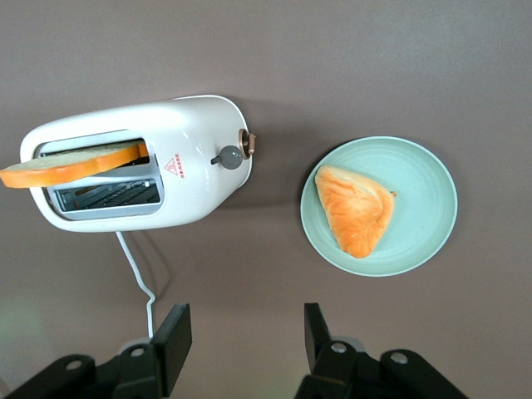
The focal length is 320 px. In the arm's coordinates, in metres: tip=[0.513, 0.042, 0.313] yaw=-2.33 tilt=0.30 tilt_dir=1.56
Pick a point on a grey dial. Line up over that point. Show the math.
Grey dial: pixel (229, 156)
Going straight down, the gripper lands at: (312, 165)
Offset right in the picture ≈ -0.070 m
Offset up in the picture ≈ 0.040 m
Picture right, in the arm's axes = (cos(yaw), sin(yaw)) = (cos(-2.33), sin(-2.33)) = (-0.688, -0.725)
Picture up, in the arm's axes = (-sin(yaw), cos(yaw)) = (0.725, -0.688)
Move = offset right × picture right + offset up × picture up = -0.070 × (-0.688, -0.725) + 0.040 × (0.725, -0.688) = (0.077, 0.023) m
Goal = tip + move = (0.513, 0.042) + (0.077, 0.023) = (0.590, 0.065) m
Distance to move = √(0.077² + 0.023²) = 0.080 m
Lined up to begin with (within 0.02 m)? 0.080 ≥ 0.02, so no
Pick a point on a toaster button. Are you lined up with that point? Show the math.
Toaster button: pixel (248, 143)
Going straight down, the gripper lands at: (312, 165)
Offset right in the picture ≈ -0.078 m
Offset up in the picture ≈ 0.037 m
Picture right, in the arm's axes = (cos(yaw), sin(yaw)) = (cos(-2.33), sin(-2.33)) = (-0.688, -0.725)
Picture up, in the arm's axes = (-sin(yaw), cos(yaw)) = (0.725, -0.688)
Move = offset right × picture right + offset up × picture up = -0.078 × (-0.688, -0.725) + 0.037 × (0.725, -0.688) = (0.080, 0.031) m
Goal = tip + move = (0.513, 0.042) + (0.080, 0.031) = (0.593, 0.073) m
Distance to move = √(0.080² + 0.031²) = 0.086 m
Lined up (within 0.02 m)? 0.086 ≥ 0.02, so no
